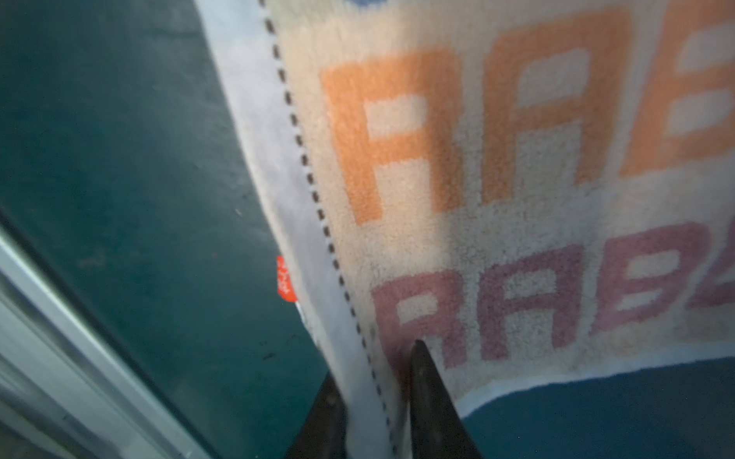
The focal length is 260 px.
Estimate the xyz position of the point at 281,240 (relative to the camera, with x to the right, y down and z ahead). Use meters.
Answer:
(-0.027, 0.003, 0.081)

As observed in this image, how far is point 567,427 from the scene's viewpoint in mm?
151

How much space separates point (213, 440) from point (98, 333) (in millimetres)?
76

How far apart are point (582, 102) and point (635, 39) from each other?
0.057 ft

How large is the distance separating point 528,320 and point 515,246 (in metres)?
0.035

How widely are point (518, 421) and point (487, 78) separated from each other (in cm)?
16.1

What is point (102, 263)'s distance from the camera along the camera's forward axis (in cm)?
9.2

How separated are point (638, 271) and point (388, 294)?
0.315ft

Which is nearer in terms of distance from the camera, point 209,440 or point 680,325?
point 680,325

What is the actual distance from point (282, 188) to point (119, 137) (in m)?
0.048

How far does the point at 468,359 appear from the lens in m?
0.115

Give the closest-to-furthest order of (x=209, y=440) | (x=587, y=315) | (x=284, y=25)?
(x=284, y=25), (x=587, y=315), (x=209, y=440)

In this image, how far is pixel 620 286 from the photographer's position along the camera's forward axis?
10.4 centimetres

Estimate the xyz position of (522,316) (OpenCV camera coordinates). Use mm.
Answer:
(62, 32, 106)

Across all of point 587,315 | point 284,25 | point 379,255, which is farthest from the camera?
point 587,315

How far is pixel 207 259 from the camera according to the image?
0.093 metres

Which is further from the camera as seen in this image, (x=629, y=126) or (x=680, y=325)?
(x=680, y=325)

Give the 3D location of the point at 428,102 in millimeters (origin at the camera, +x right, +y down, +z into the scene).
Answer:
(16, -32, 69)

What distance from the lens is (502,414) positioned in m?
0.141

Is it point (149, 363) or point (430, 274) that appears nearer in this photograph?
point (430, 274)

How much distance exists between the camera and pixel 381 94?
67mm

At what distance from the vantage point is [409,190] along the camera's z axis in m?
0.079

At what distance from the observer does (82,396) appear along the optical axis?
11.9 cm
